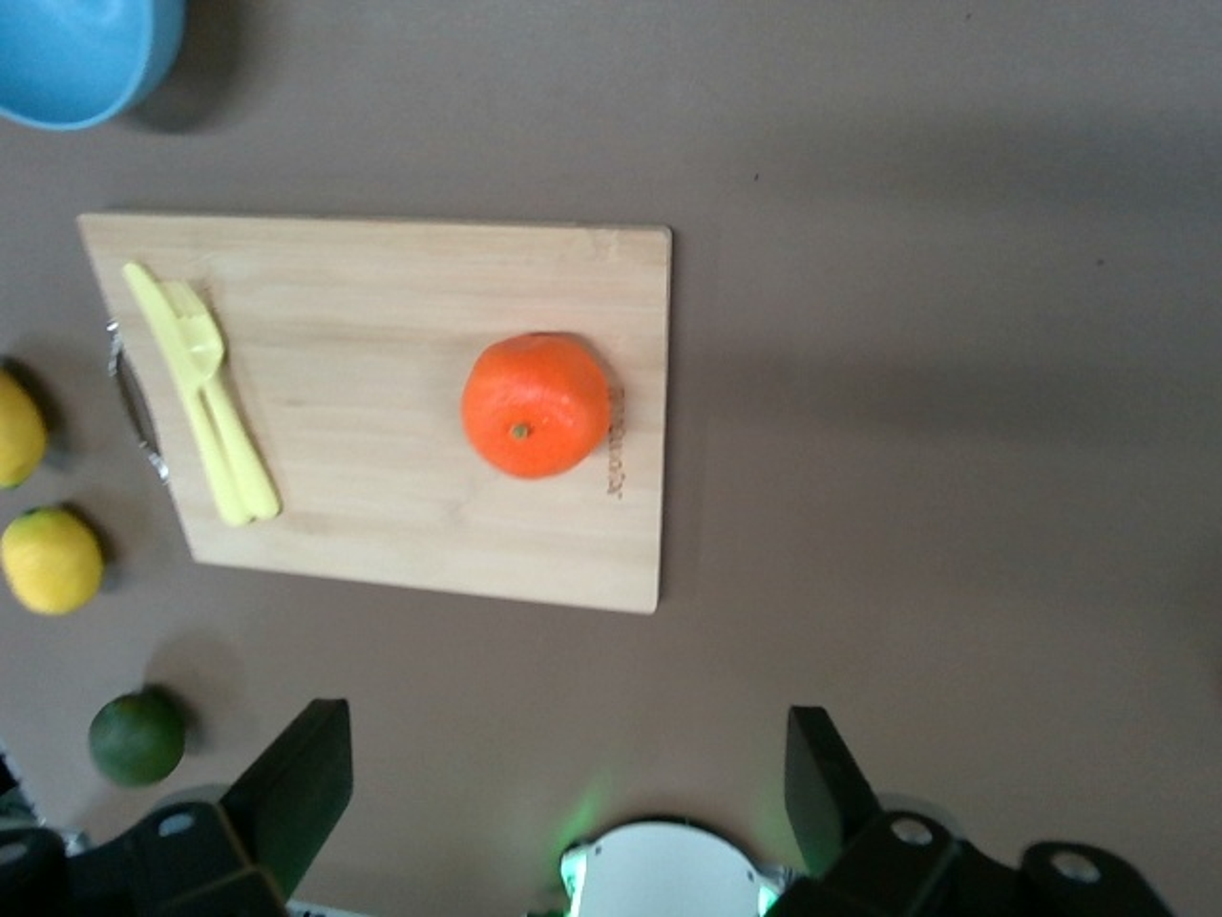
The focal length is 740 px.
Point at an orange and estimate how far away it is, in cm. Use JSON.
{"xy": [537, 396], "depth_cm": 35.5}
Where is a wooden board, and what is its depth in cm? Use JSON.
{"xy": [358, 323], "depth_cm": 41.2}
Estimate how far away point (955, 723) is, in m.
0.498
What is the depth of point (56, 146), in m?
0.404
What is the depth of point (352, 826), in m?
0.672
